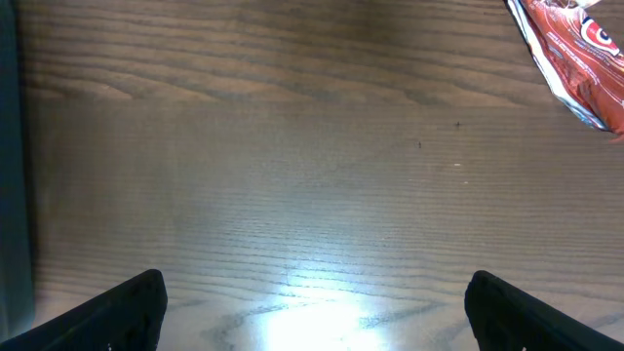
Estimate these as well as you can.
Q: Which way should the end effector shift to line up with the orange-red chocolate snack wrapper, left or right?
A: right
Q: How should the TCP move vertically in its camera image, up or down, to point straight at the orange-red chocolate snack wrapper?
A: up
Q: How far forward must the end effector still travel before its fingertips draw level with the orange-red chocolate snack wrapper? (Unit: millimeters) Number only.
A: 221
